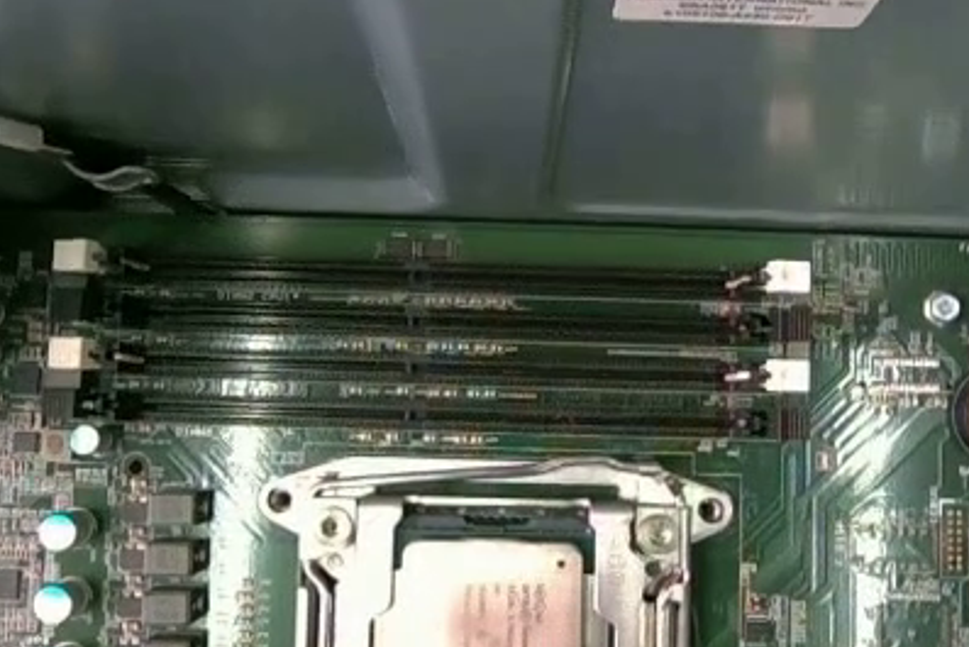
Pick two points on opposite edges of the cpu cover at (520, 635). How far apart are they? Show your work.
Physical size ~ 8.2 cm
Endpoints: (299, 631), (687, 639)
Size in the image = sqrt((687 - 299)**2 + (639 - 631)**2) = 388 px
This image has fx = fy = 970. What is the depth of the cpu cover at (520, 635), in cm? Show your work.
Distance = focal length * physical size / size in the image = 970 * 8.2 / 388 = 20.5 cm
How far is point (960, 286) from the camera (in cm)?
21.9
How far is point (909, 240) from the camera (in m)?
0.220
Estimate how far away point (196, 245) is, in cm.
21.3
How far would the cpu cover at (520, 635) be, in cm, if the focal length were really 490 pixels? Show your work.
Distance = focal length * physical size / size in the image = 490 * 8.2 / 388 = 10.4 cm
